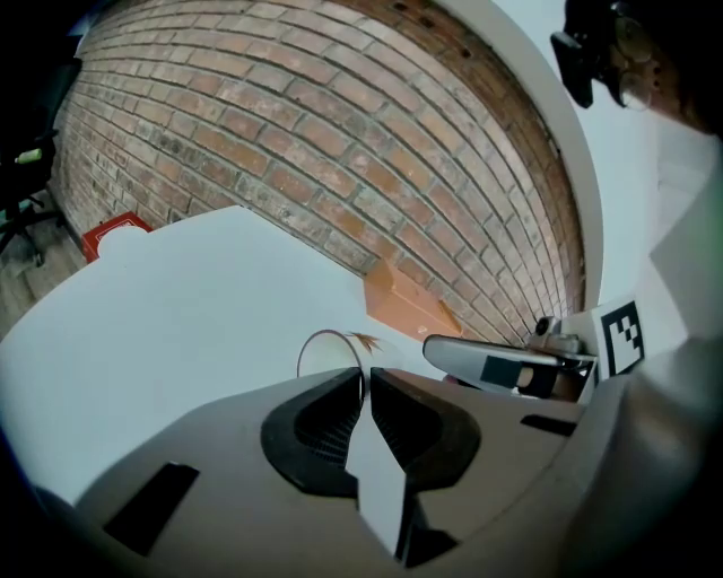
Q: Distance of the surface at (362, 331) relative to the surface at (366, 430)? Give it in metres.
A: Going straight from the surface at (366, 430) to the surface at (362, 331) covers 0.144 metres.
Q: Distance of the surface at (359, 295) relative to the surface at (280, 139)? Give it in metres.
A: Going straight from the surface at (280, 139) to the surface at (359, 295) covers 0.358 metres.
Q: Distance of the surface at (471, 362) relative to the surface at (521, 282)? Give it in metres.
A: Going straight from the surface at (521, 282) to the surface at (471, 362) covers 0.612 metres.
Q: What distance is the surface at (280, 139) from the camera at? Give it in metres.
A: The camera sees the surface at (280, 139) at a depth of 0.252 metres.
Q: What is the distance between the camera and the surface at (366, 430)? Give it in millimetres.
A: The surface at (366, 430) is at a depth of 136 millimetres.
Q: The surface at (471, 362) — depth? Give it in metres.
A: The surface at (471, 362) sits 0.107 metres from the camera.
